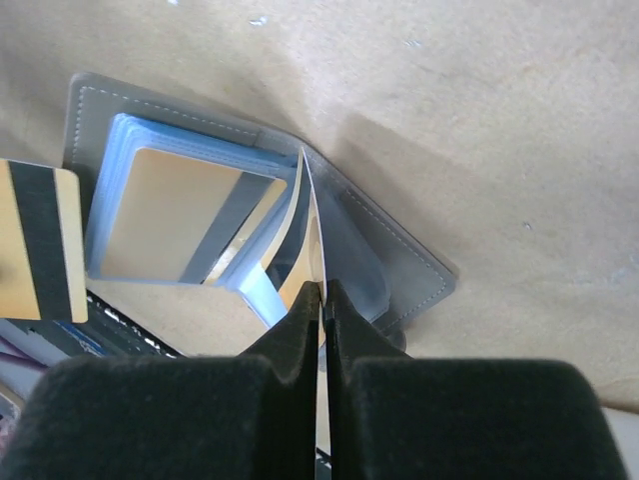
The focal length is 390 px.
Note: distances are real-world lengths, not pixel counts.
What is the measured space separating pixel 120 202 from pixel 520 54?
0.463 feet

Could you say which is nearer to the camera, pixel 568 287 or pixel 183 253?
pixel 568 287

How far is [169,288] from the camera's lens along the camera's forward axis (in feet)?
0.817

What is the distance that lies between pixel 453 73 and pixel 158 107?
0.320 feet

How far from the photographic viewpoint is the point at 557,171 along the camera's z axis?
0.402 feet

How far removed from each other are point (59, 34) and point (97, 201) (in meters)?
0.092

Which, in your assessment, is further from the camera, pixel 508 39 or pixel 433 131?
pixel 433 131

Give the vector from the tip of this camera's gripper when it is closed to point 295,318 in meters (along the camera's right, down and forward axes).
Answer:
(-0.007, 0.003, -0.047)

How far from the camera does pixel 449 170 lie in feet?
0.447

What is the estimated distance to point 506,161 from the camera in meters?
0.127

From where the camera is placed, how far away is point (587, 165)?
0.118 metres

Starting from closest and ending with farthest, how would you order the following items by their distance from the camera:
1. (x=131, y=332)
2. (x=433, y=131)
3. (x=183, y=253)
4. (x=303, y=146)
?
(x=433, y=131), (x=303, y=146), (x=183, y=253), (x=131, y=332)

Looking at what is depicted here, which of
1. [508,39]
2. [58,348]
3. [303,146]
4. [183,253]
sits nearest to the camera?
[508,39]

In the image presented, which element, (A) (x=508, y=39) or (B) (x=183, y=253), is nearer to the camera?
(A) (x=508, y=39)

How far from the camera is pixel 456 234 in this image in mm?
148

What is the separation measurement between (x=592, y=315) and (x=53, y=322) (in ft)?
1.294

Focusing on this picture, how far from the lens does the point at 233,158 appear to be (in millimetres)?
142

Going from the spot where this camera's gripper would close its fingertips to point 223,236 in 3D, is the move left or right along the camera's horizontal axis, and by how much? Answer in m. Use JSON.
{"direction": "left", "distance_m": 0.044}

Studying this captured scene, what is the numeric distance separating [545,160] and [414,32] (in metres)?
0.057

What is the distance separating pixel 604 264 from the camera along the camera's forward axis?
0.432ft

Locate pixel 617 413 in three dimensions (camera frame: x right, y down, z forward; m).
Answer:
(0.119, 0.069, 0.158)

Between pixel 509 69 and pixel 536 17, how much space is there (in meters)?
0.014

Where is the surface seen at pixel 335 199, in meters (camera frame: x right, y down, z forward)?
(0.004, -0.019, 0.161)

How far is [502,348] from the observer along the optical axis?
0.168 m

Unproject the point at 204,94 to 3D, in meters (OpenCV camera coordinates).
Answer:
(-0.050, -0.062, 0.160)

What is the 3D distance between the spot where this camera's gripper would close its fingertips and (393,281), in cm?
3.8

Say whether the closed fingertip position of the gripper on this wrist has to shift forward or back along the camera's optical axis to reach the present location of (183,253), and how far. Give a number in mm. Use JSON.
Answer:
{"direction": "forward", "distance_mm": 26}
